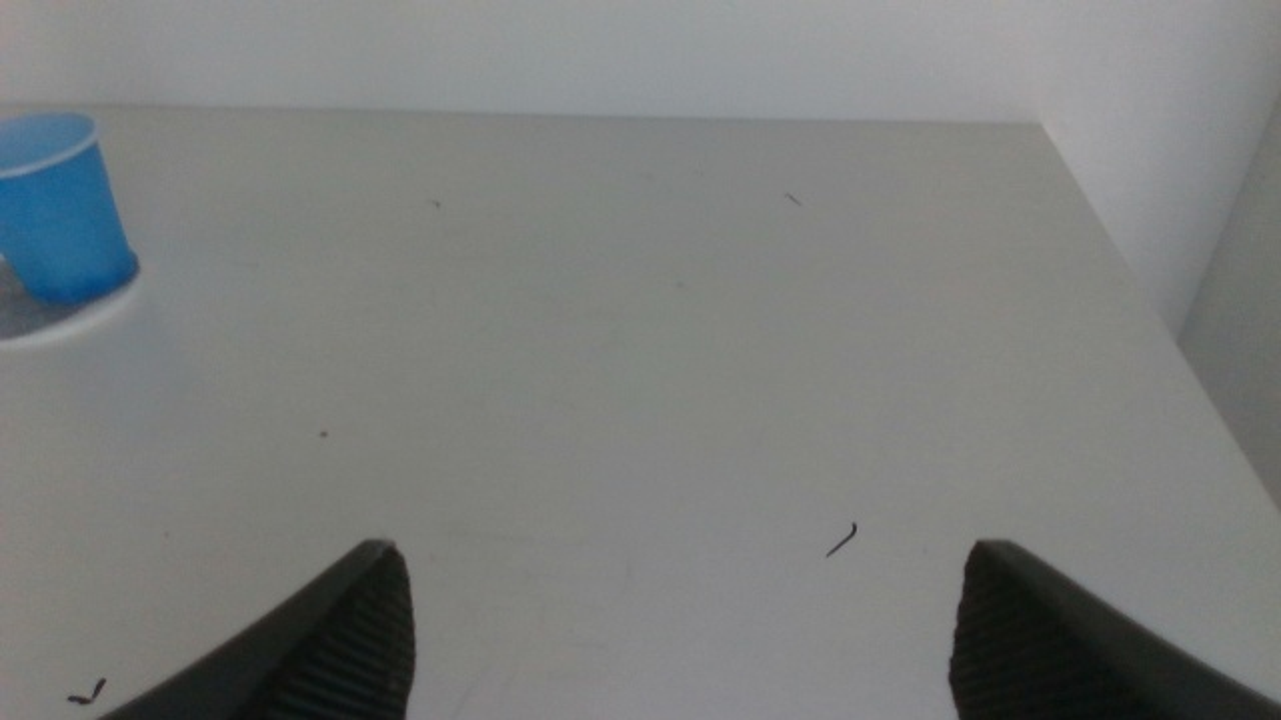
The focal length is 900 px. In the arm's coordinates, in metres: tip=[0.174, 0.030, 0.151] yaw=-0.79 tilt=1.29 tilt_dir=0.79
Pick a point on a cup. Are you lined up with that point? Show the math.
Cup: at (59, 207)
Spot straight below the gripper: below the picture
Error right in the picture ≈ -0.276 m
Error up in the picture ≈ 0.293 m
Picture right, in the arm's axes = (cos(yaw), sin(yaw)) = (cos(-0.79), sin(-0.79)) = (0.704, -0.710)
Picture up, in the arm's axes = (-sin(yaw), cos(yaw)) = (0.710, 0.704)
Move = error right * picture right + error up * picture up = -0.276 * (0.704, -0.710) + 0.293 * (0.710, 0.704) = (0.014, 0.402) m
New position = tip + move = (0.174, 0.030) + (0.014, 0.402) = (0.188, 0.432) m
Distance to move = sqrt(0.014^2 + 0.402^2) = 0.402 m
Lined up (within 0.02 m)? 0.402 >= 0.02, so no
